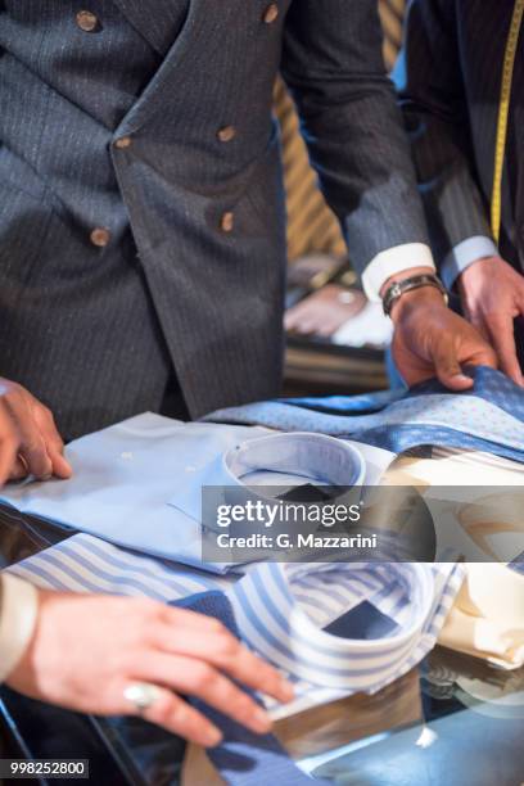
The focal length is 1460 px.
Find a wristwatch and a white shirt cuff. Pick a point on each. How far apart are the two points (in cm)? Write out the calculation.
Wristwatch: pixel (409, 287), depth ≈ 151.7 cm
White shirt cuff: pixel (393, 266), depth ≈ 153.6 cm
Gap in the image plane ≈ 2.7 cm
Depth gap = 153.6 − 151.7 = 1.9 cm
Total distance = √(gap in the image plane² + depth gap²) = √(2.7² + 1.9²) = 3.3 cm
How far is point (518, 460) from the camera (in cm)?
129.7
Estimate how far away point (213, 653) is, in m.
1.018
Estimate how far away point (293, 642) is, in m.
1.056
